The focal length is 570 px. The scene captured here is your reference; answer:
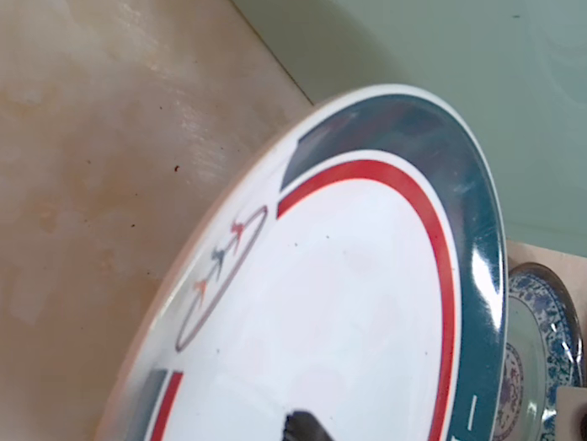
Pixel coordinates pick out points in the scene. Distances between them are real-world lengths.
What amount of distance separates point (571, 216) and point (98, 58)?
0.184 m

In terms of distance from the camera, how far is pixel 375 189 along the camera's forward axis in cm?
16.7

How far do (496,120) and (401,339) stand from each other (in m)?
0.078

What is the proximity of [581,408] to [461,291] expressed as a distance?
0.104 meters

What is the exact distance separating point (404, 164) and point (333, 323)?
0.150 feet

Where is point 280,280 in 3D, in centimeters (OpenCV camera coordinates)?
(-0.5, 1.3, 14.6)

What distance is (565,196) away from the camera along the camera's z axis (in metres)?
0.239

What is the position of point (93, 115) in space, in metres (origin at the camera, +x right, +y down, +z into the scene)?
(-0.072, -0.035, 0.193)

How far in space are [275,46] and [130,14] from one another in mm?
70

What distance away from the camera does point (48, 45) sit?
177mm

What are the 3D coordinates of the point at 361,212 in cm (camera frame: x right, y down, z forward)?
(1.7, -0.3, 16.7)

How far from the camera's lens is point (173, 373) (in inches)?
4.34

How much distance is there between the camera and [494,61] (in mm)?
193

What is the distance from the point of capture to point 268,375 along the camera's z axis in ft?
0.500

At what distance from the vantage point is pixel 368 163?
0.524ft

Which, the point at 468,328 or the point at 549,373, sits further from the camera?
the point at 549,373

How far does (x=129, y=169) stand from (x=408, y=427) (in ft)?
0.407

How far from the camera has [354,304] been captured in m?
0.178

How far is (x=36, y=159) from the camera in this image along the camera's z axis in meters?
0.179
